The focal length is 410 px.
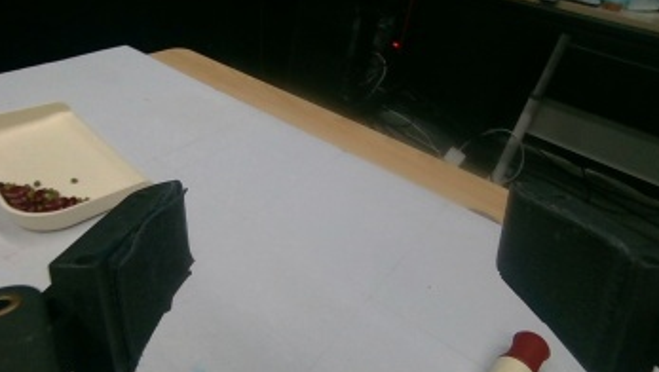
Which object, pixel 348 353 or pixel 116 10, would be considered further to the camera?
pixel 116 10

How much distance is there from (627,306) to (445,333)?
0.741 ft

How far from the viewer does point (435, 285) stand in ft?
1.015

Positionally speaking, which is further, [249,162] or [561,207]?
[249,162]

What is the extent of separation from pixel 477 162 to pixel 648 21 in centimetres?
84.1

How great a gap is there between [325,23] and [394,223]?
1.302 metres

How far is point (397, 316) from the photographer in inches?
11.11

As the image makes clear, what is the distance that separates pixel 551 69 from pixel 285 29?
0.943m

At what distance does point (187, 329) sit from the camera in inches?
9.86

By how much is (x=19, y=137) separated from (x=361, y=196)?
334 millimetres

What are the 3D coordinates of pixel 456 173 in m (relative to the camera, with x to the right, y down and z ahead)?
(0.144, -0.014, 0.475)

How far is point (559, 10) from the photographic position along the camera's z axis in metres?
0.918

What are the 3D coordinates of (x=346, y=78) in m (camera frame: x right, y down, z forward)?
(0.067, -0.435, 1.685)

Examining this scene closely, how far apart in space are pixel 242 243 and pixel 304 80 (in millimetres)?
1432

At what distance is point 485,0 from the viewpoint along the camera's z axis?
956 millimetres

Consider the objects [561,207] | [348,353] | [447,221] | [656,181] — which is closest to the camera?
[561,207]

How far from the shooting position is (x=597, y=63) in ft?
4.453

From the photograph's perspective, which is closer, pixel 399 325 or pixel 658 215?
pixel 399 325

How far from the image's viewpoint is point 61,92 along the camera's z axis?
46.7cm

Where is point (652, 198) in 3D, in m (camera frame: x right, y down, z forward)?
(1.250, 0.048, 1.647)

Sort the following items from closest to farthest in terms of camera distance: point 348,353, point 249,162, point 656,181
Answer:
point 348,353
point 249,162
point 656,181

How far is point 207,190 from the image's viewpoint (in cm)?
36.1

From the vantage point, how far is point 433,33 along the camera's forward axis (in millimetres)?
1809
